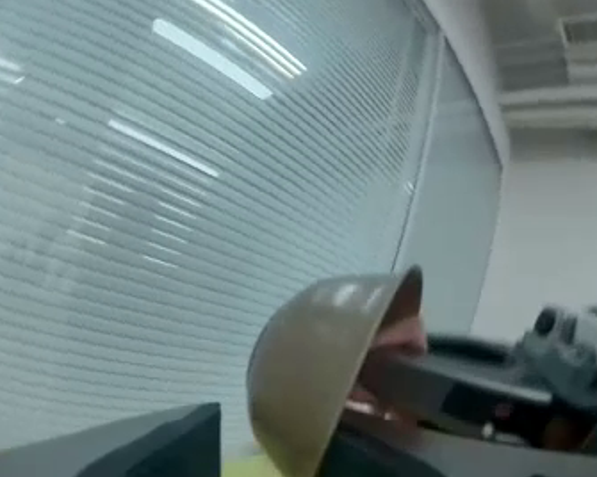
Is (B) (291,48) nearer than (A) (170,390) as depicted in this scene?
No

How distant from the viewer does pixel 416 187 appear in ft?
2.774

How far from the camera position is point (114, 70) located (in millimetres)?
303

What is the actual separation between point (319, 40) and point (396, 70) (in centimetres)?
33.6

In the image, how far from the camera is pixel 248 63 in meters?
0.444

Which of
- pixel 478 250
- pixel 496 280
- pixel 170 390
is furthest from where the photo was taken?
pixel 496 280

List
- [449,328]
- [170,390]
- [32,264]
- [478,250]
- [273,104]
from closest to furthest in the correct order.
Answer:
[32,264] → [170,390] → [273,104] → [449,328] → [478,250]

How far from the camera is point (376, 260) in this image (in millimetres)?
743

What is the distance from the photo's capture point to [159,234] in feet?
1.195

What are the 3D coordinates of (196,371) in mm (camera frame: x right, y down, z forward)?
(-176, 234, 413)

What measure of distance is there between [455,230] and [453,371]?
1.150m

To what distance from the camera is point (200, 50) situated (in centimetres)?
38.5

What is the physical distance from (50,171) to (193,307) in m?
0.292

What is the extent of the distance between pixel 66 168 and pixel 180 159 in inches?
6.43

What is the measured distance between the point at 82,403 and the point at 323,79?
77.1cm

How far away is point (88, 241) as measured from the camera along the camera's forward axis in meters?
0.297

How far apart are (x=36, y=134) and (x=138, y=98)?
149 millimetres

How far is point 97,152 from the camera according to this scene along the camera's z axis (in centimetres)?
29.9

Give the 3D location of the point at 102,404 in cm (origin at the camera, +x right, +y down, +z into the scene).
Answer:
(-30.4, 25.9, 30.2)

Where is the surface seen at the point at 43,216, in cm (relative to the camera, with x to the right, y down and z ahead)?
(-32.3, -4.0, 25.7)

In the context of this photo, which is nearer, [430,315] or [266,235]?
[266,235]

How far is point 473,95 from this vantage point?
1.230 metres

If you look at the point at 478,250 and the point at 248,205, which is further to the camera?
the point at 478,250
